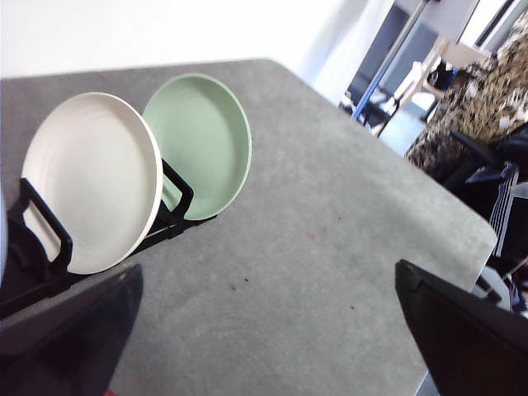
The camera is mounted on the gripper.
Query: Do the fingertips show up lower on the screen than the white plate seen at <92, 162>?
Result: Yes.
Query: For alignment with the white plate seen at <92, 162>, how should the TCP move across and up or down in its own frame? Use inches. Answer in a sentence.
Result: The in-plane displacement from the gripper axis to the white plate seen at <92, 162> amounts to 8.5 inches to the left and 1.9 inches down.
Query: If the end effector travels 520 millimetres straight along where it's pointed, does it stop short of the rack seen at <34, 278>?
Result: No.
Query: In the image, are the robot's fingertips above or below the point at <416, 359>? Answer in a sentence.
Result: In the image, the robot's fingertips are above the point at <416, 359>.
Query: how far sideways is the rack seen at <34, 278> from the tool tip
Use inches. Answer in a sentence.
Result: The left/right displacement of the rack seen at <34, 278> relative to the tool tip is 10.3 inches to the left.
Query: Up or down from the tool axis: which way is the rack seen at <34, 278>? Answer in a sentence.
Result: In the gripper's frame, the vertical direction toward the rack seen at <34, 278> is down.
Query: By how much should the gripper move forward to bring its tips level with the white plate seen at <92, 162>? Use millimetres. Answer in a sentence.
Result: The axial distance from the jaws to the white plate seen at <92, 162> is 328 millimetres.
